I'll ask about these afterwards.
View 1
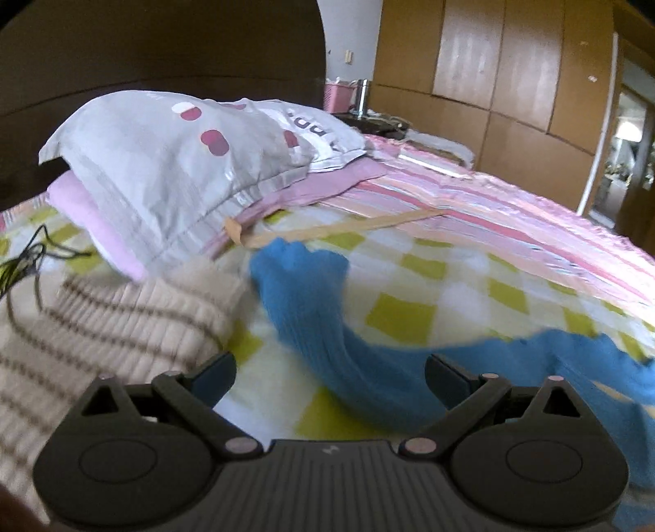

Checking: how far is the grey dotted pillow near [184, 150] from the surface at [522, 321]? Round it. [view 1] ~16 inches.
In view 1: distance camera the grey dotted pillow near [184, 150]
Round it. ~11 inches.
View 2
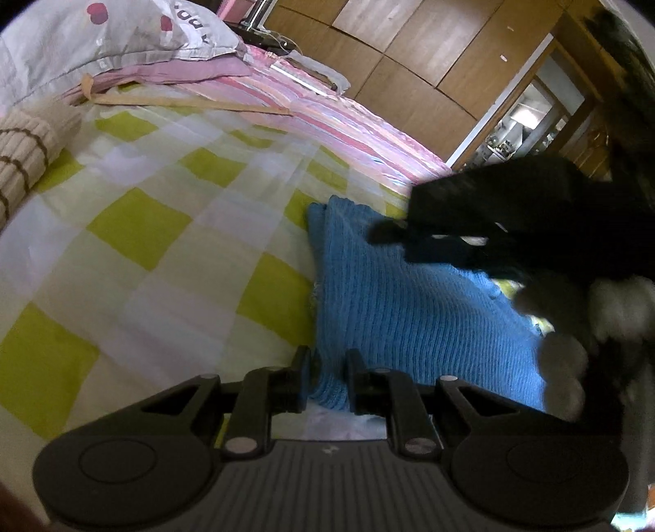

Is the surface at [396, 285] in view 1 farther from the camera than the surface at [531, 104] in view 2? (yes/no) No.
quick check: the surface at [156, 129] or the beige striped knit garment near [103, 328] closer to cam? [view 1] The beige striped knit garment near [103, 328].
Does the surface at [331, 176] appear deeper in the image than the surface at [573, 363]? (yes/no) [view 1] Yes.
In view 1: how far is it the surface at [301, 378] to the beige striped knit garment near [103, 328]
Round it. ~6 inches.
